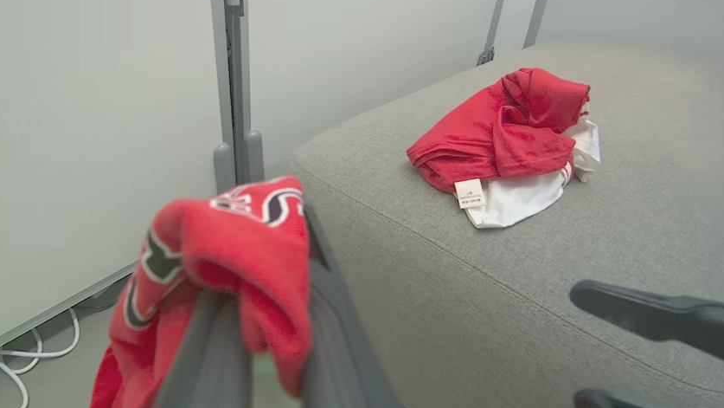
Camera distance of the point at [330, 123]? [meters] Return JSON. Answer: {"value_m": 1.027}
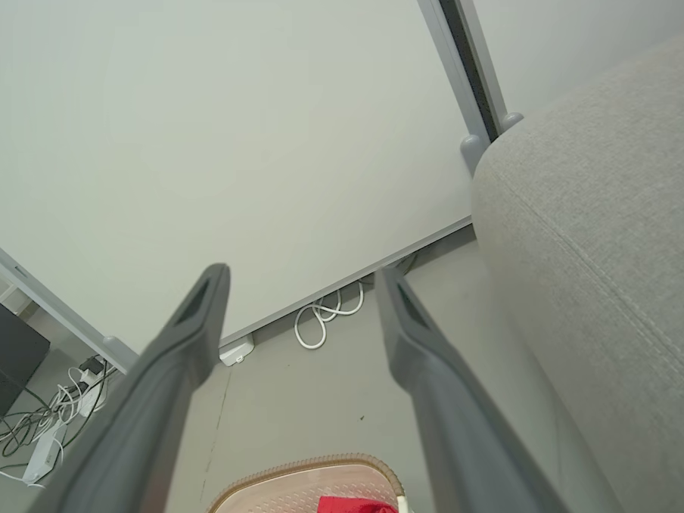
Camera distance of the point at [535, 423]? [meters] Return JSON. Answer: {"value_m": 0.523}
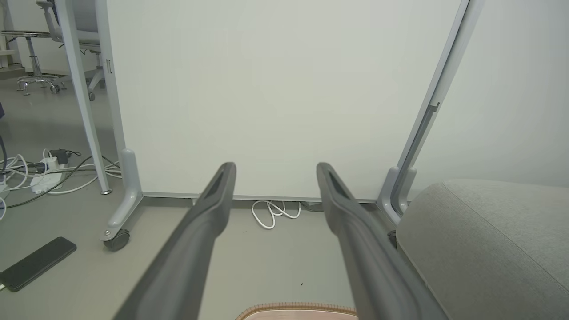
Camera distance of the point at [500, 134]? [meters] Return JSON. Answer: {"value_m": 0.823}
